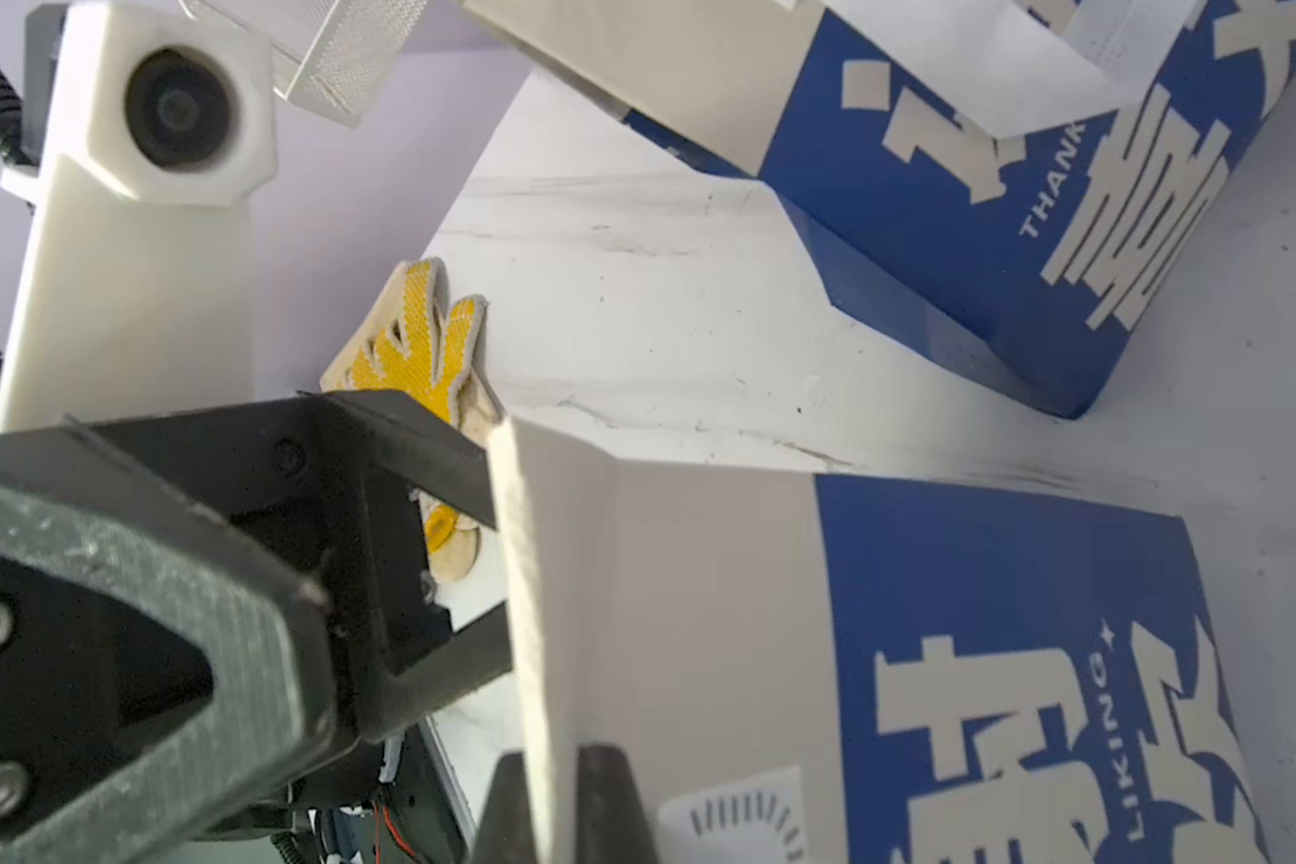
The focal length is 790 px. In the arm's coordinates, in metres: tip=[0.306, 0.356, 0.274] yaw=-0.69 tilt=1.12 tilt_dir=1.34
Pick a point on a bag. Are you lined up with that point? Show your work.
Bag: pixel (1000, 108)
Spot straight below the gripper: (642, 794)
Gap right in the image: about 0.053 m
Gap up in the image: about 0.146 m
Image right, in the arm's axes = (cos(yaw), sin(yaw)) = (cos(-0.69), sin(-0.69)) = (0.771, -0.637)
Image up, in the arm's axes = (-sin(yaw), cos(yaw)) = (0.637, 0.771)
Move = gap right * image right + gap up * image up = 0.053 * (0.771, -0.637) + 0.146 * (0.637, 0.771) = (0.134, 0.079) m
Goal = tip + move = (0.306, 0.356) + (0.134, 0.079) = (0.440, 0.435) m
Distance to move = sqrt(0.134^2 + 0.079^2) = 0.156 m
Lined up (within 0.02 m)? 0.156 >= 0.02, so no
